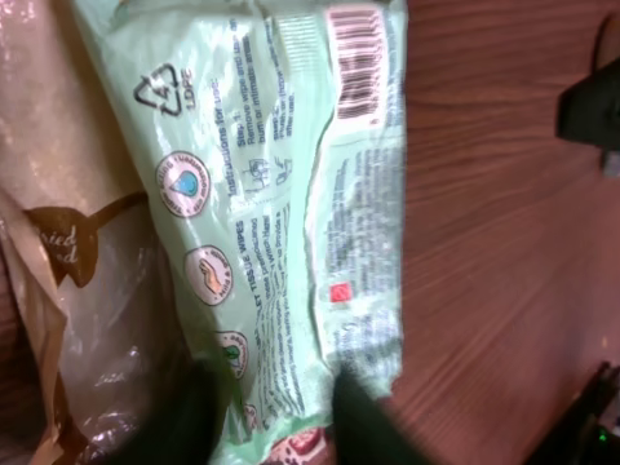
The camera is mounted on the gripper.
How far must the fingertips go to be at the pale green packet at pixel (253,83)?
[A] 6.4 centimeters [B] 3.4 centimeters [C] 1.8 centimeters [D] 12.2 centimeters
A
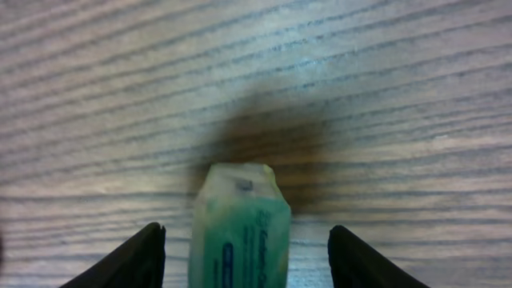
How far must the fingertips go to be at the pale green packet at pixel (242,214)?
2.7 centimeters.
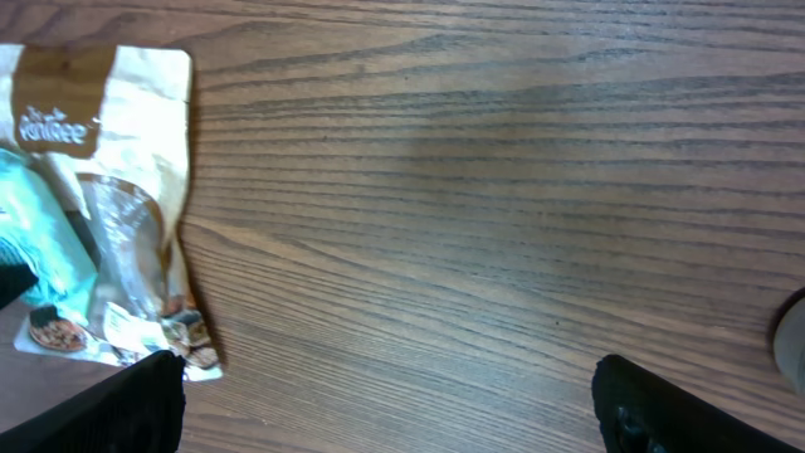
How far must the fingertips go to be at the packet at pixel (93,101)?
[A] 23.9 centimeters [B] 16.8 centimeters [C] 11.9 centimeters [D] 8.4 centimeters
A
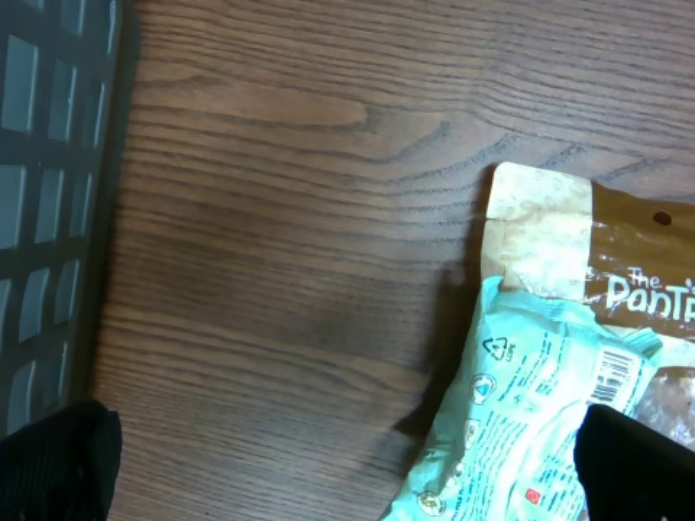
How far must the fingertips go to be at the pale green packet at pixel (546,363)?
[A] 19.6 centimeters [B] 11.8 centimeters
B
